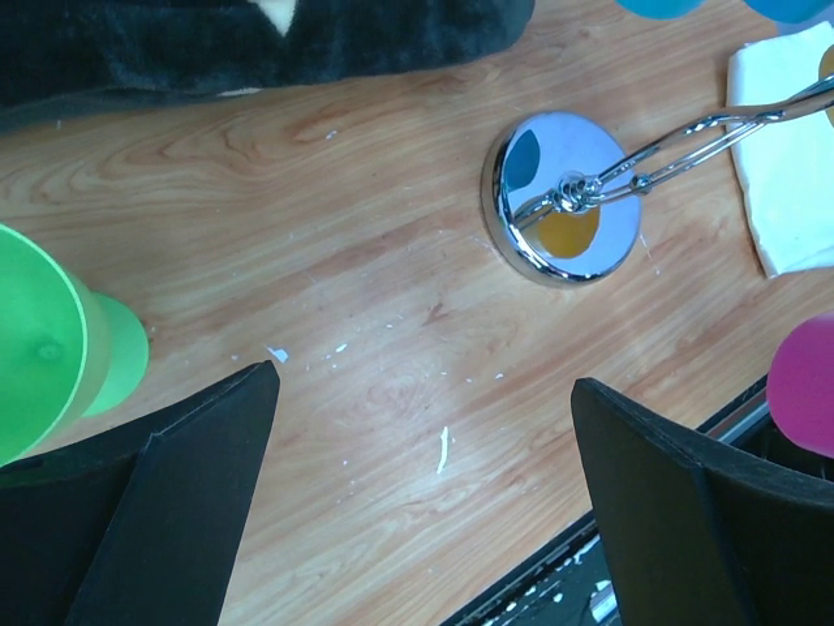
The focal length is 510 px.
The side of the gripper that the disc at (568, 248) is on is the right.
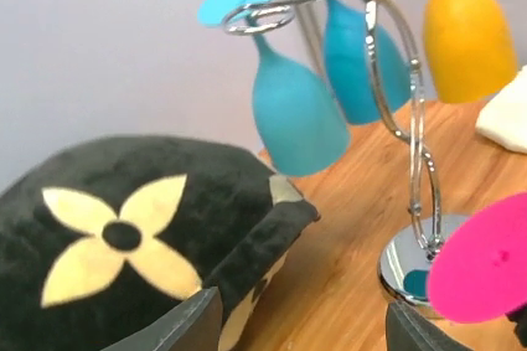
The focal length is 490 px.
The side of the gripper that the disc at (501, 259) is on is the right.
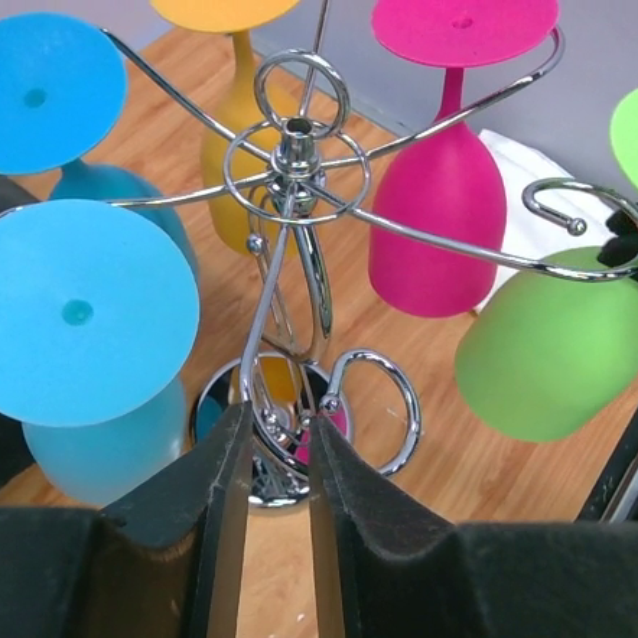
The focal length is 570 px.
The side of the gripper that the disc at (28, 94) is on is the left.
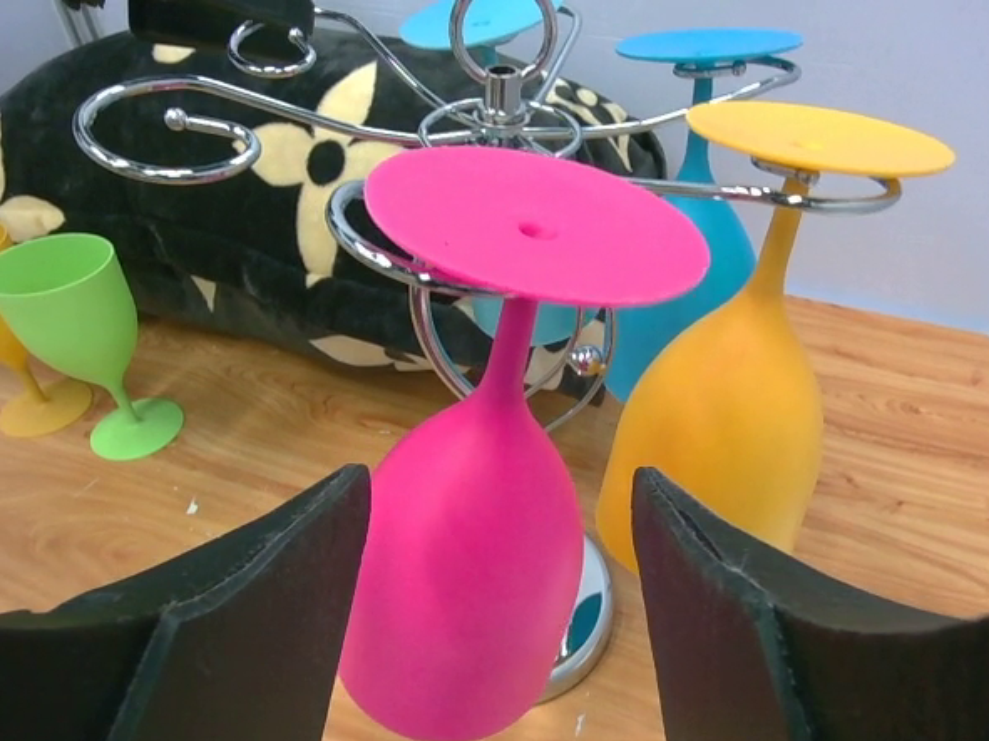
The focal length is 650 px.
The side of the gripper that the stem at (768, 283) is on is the right.
